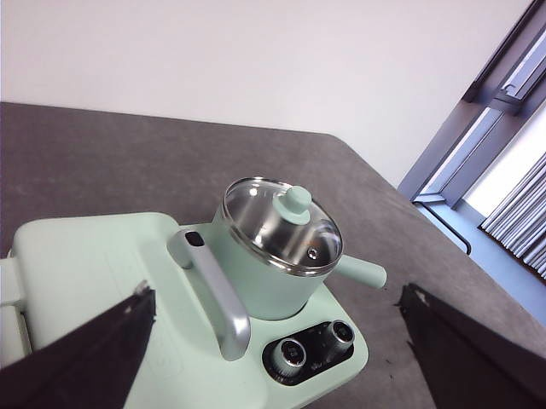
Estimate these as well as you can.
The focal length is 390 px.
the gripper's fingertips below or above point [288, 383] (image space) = above
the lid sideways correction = 7 millimeters left
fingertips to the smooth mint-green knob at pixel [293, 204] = 317 millimeters
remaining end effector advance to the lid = 300 millimeters
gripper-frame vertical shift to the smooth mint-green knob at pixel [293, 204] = 82 millimeters down
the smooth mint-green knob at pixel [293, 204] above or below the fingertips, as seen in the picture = above
